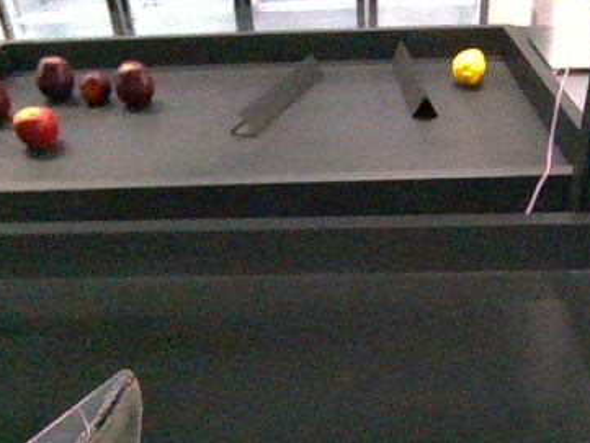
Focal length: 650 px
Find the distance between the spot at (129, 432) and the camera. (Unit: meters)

0.09 m from the camera.

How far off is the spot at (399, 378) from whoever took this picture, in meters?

About 0.65 m.

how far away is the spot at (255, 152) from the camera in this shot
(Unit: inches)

Looks like 44 in.

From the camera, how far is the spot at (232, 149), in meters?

Its depth is about 1.15 m.

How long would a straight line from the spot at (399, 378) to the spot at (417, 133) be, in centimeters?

Best guess: 61 cm.

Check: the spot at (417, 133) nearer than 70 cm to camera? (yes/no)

no

